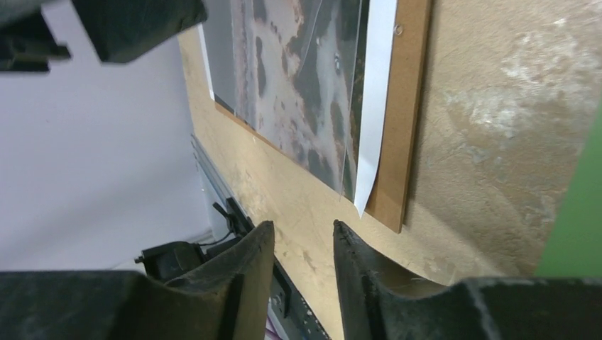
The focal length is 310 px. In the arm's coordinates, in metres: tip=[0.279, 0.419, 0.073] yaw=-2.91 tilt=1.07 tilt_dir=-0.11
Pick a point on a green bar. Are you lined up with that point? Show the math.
Green bar: at (571, 258)
Where the gripper would land if lowered vertically: (379, 199)
Error right in the image ≈ 0.085 m
Error up in the image ≈ 0.035 m (measured in the arm's xy plane; from this camera angle, the point appears below the landing spot)
Image right, in the arm's axes = (cos(yaw), sin(yaw)) = (cos(-2.91), sin(-2.91)) = (-0.973, -0.230)
Image up, in the arm's axes = (-sin(yaw), cos(yaw)) = (0.230, -0.973)
Move = error right × image right + error up × image up = 0.085 × (-0.973, -0.230) + 0.035 × (0.230, -0.973) = (-0.075, -0.054) m
Goal = tip + move = (0.279, 0.419) + (-0.075, -0.054) = (0.204, 0.365) m
Length of the move = √((-0.075)² + (-0.054)²) = 0.092 m
Lined up (within 0.02 m)? 0.092 ≥ 0.02, so no
